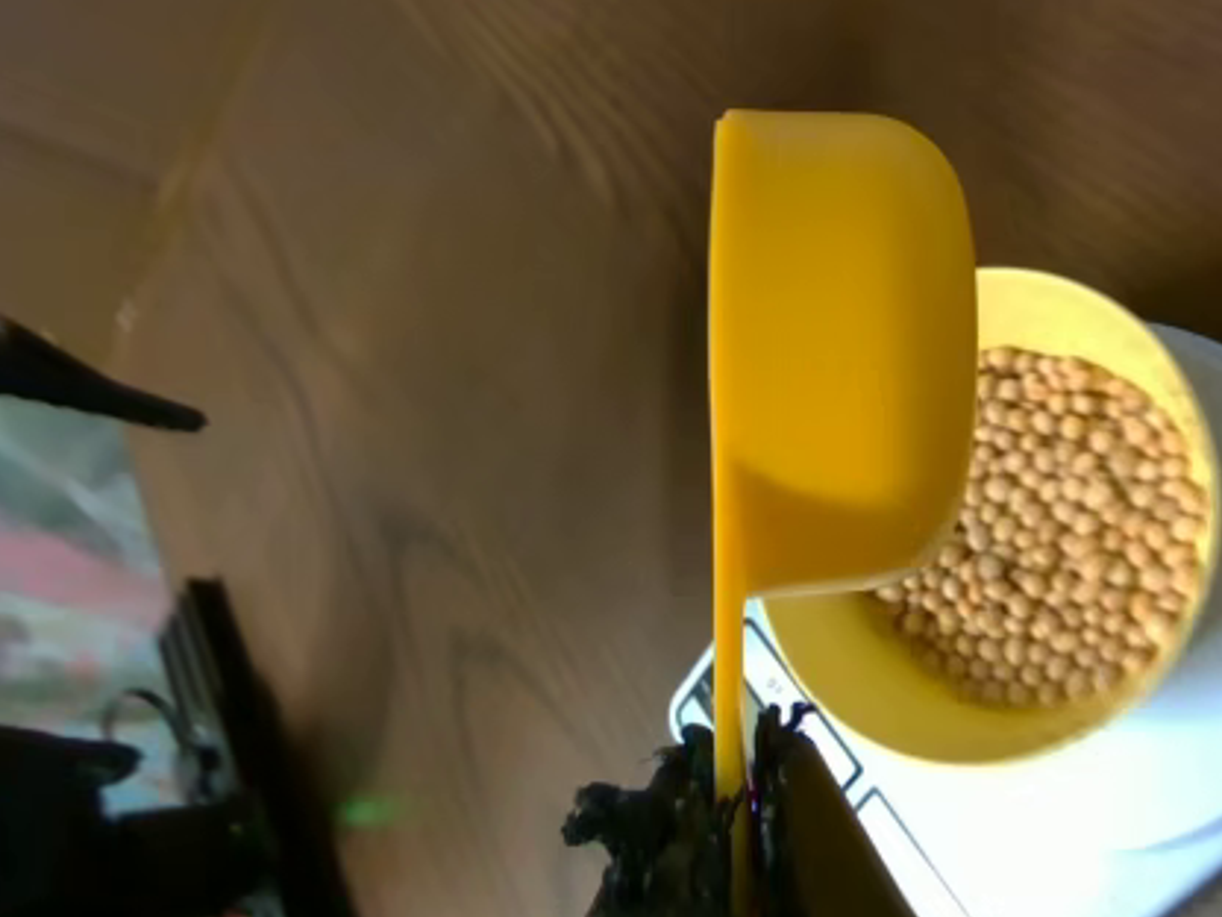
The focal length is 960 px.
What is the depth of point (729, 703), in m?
0.091
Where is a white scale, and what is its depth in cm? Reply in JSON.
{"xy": [1047, 853], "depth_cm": 25.7}
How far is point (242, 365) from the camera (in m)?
0.676
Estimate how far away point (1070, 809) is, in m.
0.242
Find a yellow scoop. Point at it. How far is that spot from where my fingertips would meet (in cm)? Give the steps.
Where the fingertips would meet: pixel (711, 830), depth ≈ 9.5 cm
Yellow scoop: pixel (844, 280), depth ≈ 10.1 cm
Ahead = object depth − fingertip depth = 10.1 − 9.5 = 0.6 cm
Right of the fingertips ≈ 1.4 cm
Down from the fingertips ≈ -5.6 cm
Straight-line distance = √(ahead² + right² + down²) = √(0.6² + 1.4² + (-5.6)²) = 5.8 cm
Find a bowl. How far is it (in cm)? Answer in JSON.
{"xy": [862, 677], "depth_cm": 25.4}
